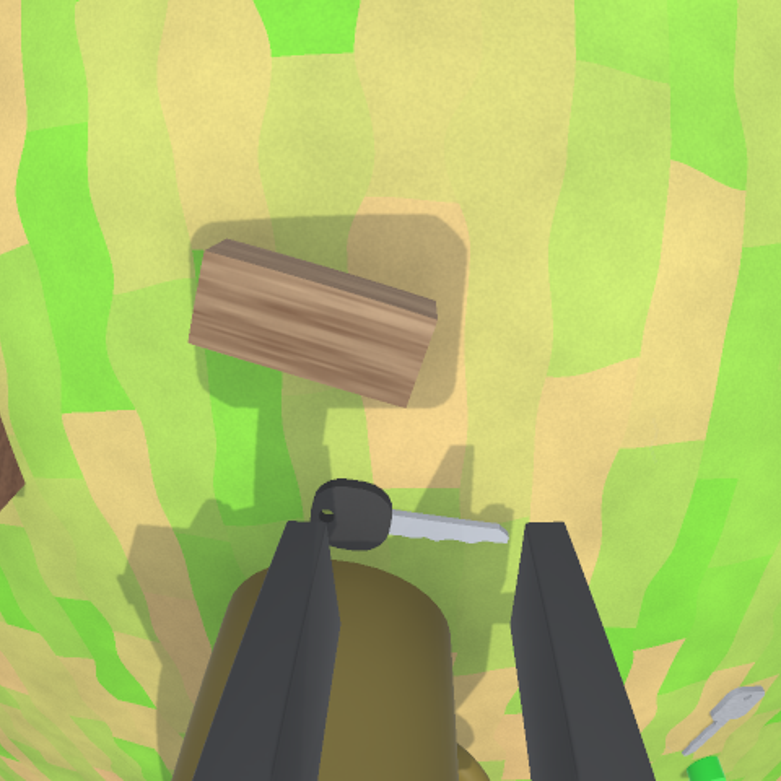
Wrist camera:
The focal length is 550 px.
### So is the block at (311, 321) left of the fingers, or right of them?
left

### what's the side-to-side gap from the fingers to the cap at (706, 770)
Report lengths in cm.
right 13.9 cm

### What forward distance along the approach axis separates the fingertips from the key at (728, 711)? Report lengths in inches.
about 1.9 in

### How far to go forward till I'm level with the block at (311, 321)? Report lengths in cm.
about 3.7 cm

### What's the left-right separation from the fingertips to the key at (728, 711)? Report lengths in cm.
right 12.9 cm

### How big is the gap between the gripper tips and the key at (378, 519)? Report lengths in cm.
about 5.4 cm

